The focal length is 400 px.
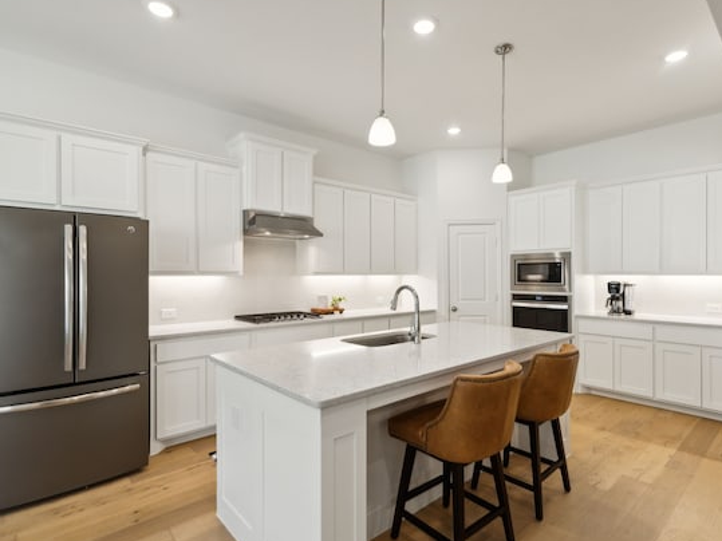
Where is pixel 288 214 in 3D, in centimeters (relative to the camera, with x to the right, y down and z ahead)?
(-74, -58, 418)

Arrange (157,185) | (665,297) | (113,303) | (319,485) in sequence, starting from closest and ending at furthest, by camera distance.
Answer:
(319,485) → (113,303) → (157,185) → (665,297)

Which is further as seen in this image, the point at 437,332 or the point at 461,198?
the point at 461,198

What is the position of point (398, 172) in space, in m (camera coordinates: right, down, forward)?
(0.55, -1.44, 5.81)

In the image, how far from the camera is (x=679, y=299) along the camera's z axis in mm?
4287

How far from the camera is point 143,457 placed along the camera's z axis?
293cm

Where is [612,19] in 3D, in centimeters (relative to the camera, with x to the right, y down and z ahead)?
(161, -160, 249)

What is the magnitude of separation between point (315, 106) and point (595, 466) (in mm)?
3878

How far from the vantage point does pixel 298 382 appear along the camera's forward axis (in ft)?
5.66

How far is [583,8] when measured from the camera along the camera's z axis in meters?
2.39

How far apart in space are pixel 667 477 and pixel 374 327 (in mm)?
2829

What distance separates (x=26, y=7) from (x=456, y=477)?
12.0ft

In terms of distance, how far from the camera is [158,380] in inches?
126

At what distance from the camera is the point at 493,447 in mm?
1897

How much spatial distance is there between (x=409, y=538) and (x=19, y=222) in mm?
2896

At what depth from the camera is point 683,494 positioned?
8.16 feet

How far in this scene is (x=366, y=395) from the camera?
166 cm

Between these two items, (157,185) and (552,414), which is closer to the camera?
(552,414)

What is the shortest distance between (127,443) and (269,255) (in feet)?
7.16

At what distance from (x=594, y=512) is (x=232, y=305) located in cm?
342

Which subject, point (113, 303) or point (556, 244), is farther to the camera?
point (556, 244)

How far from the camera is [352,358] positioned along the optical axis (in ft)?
7.16

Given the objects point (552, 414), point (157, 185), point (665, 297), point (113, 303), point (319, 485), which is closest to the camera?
point (319, 485)
